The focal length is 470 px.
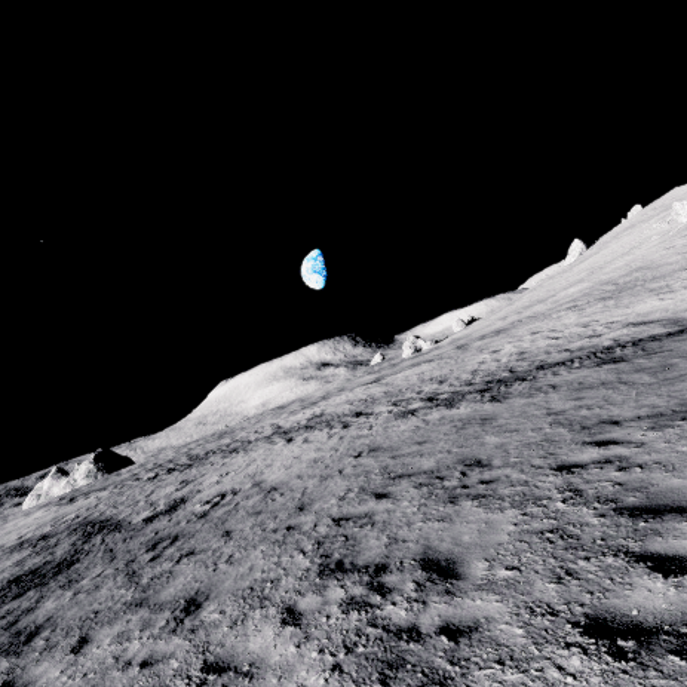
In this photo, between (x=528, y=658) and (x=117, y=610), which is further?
(x=117, y=610)

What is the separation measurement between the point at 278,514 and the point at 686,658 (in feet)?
29.7

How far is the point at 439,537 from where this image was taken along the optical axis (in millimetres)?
6843

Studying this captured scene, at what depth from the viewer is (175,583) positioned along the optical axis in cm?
886

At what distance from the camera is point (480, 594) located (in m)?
5.10

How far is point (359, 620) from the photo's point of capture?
211 inches

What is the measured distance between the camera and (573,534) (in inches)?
223

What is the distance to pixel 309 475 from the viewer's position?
14.8m

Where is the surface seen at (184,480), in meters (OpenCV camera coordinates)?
(-9.31, 7.96, 27.01)

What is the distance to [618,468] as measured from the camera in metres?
7.14

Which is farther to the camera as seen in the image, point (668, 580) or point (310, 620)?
point (310, 620)

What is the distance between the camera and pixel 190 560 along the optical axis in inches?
398

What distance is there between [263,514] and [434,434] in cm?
551

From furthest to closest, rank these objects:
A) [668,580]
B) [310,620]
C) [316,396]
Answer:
1. [316,396]
2. [310,620]
3. [668,580]

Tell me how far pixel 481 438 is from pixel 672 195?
7187cm

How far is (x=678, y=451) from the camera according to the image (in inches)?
275

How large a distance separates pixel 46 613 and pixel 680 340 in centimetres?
1830

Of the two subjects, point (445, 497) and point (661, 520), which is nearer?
point (661, 520)

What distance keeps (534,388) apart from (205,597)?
1211cm

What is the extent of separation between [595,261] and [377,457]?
192 feet

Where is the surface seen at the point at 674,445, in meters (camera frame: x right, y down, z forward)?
(4.71, 1.48, 7.24)

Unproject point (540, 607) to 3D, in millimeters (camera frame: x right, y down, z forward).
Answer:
(1780, 2427, 4550)

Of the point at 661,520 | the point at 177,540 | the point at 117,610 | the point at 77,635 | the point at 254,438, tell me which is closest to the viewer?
the point at 661,520
